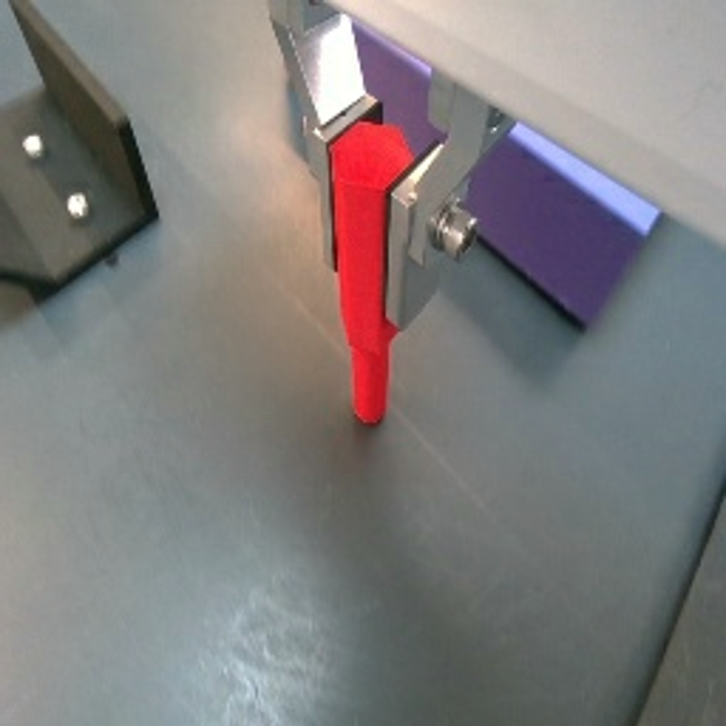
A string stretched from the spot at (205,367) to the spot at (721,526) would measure 0.223 m.
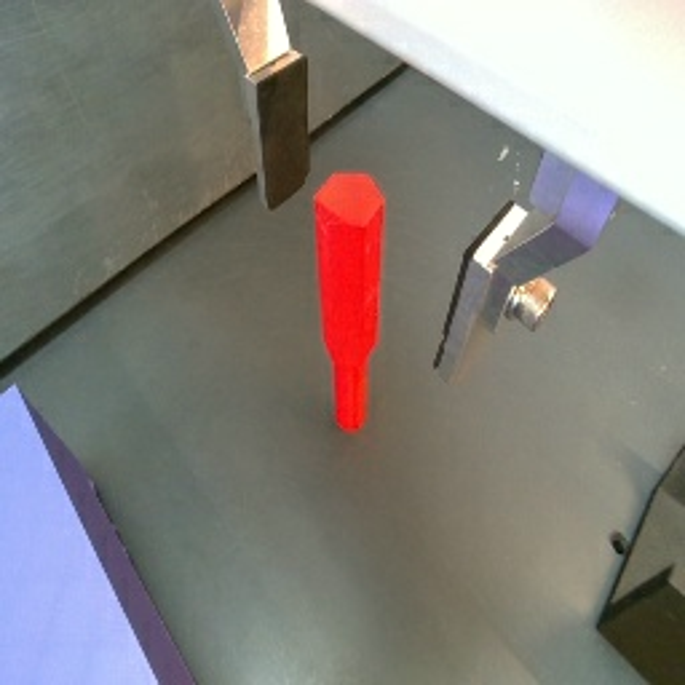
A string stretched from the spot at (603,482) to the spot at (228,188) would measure 0.255 m.
